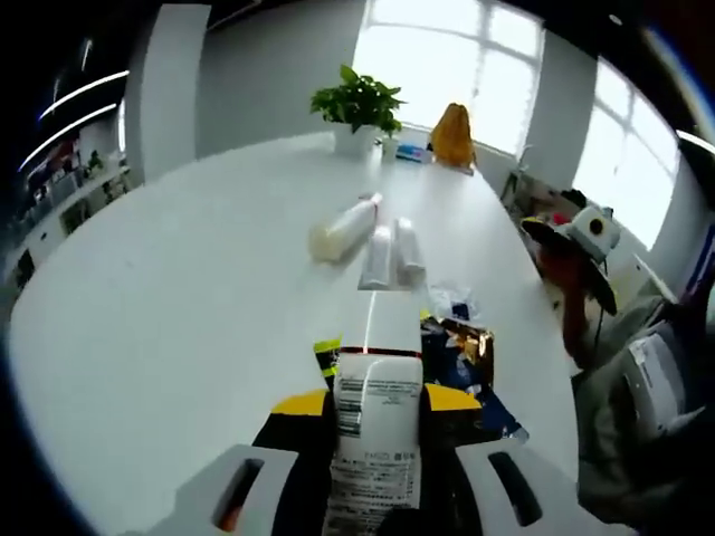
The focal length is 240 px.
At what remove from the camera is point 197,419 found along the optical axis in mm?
114

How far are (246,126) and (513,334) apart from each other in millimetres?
3190

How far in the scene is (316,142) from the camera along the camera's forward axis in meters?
1.06

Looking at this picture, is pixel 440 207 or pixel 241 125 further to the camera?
pixel 241 125

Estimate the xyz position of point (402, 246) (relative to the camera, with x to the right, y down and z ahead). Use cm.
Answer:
(3.8, -4.1, 26.9)

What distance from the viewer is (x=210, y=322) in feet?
0.59

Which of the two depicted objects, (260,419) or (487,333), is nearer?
(260,419)

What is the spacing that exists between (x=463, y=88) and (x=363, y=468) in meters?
2.48

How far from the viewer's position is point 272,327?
191 mm

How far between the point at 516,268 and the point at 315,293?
31.2cm

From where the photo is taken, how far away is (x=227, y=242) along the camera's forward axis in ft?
0.91

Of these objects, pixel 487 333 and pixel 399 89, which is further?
pixel 399 89

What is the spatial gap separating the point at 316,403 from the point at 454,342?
0.484 ft

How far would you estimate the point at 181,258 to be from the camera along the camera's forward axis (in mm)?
239

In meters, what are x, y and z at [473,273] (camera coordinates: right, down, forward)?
(0.140, -0.012, 0.299)

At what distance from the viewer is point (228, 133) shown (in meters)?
2.21

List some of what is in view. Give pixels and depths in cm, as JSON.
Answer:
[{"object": "potted plant", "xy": [358, 106], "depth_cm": 67.4}, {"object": "white table", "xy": [190, 324], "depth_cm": 17.4}, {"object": "cream bottle", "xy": [341, 229], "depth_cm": 26.7}, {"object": "white bottle", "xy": [378, 436], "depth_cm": 8.6}]

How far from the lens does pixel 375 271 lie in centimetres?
22.5
